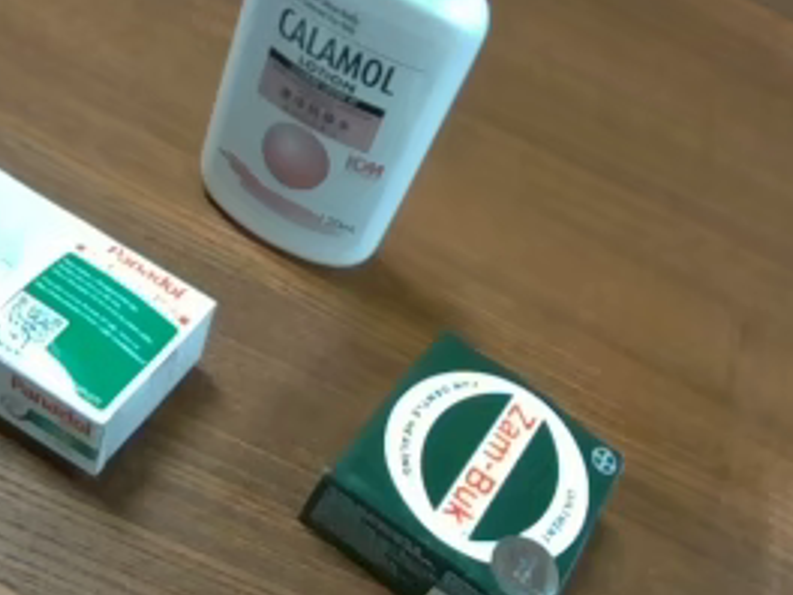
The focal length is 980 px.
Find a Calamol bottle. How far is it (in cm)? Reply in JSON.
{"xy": [367, 10], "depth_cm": 23.9}
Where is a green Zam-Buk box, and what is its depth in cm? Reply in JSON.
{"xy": [461, 497], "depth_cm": 24.0}
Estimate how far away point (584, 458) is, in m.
0.258
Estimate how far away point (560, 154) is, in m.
0.392
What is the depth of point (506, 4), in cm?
45.2
